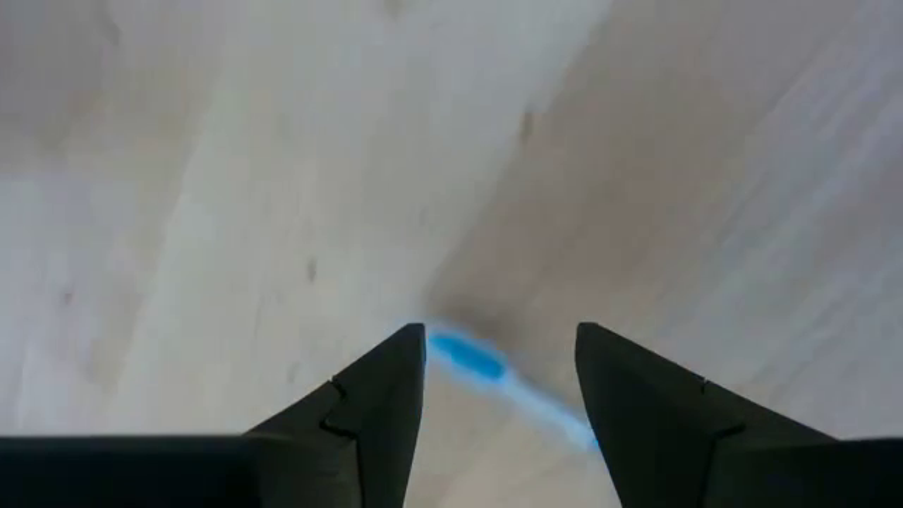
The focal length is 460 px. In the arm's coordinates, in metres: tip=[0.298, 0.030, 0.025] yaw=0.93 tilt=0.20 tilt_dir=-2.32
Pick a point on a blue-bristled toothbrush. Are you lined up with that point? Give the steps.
Blue-bristled toothbrush: at (477, 364)
Spot straight below the gripper: (509, 287)
Offset right in the picture ≈ -0.009 m
Offset up in the picture ≈ -0.027 m
Picture right, in the arm's axes = (cos(yaw), sin(yaw)) = (cos(0.93), sin(0.93)) = (0.598, 0.802)
Picture up, in the arm's axes = (-sin(yaw), cos(yaw)) = (-0.802, 0.598)
Move = offset right * picture right + offset up * picture up = -0.009 * (0.598, 0.802) + (-0.027) * (-0.802, 0.598) = (0.016, -0.023) m
Goal = tip + move = (0.298, 0.030) + (0.016, -0.023) = (0.314, 0.007) m
Length of the move = sqrt(0.016^2 + (-0.023)^2) = 0.028 m
Lined up (within 0.02 m)? 0.028 >= 0.02, so no
